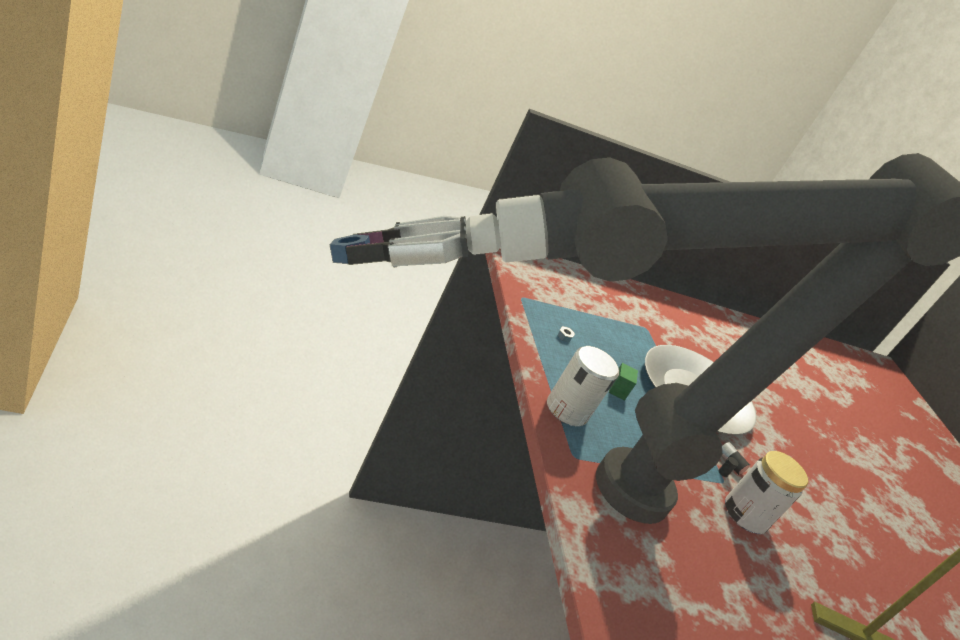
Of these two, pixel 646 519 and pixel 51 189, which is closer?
pixel 646 519

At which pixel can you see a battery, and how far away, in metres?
[737,456], 1.323 metres

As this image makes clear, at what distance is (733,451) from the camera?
4.361 feet

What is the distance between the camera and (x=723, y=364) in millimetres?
1039

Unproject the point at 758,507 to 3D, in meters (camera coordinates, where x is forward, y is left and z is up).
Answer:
(1.188, -0.417, -0.280)

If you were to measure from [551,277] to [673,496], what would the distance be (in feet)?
1.901

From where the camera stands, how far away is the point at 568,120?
395.1cm

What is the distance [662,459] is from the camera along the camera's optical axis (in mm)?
1065

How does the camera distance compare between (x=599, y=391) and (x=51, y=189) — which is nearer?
(x=599, y=391)

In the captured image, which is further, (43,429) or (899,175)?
(43,429)

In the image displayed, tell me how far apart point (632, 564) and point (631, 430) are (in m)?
0.282

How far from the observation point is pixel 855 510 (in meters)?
1.385

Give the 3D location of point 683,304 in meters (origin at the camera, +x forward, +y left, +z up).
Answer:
(1.749, -0.448, 0.034)

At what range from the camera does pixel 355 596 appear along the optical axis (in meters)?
1.954

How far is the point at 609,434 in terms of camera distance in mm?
1270

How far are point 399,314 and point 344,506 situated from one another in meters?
0.950

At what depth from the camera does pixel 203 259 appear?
2734 mm

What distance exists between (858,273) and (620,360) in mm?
571
